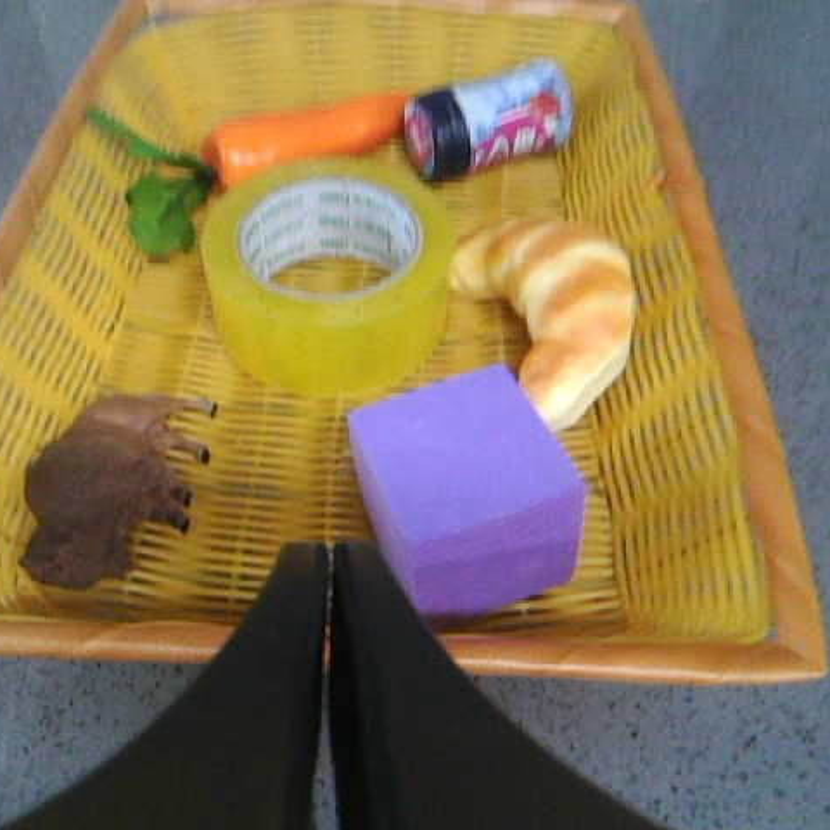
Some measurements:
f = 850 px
Operator: Please compare the purple block and the tape and say which is nearer to the camera.
Robot: The purple block.
Operator: Based on this photo, what's the distance between the small brown toy animal at 102,479 and the yellow basket at 690,592? (in cm)
Robot: 19.9cm.
Operator: Not the length, the width: how wide is the tape? (in cm)
Robot: 10.2cm.
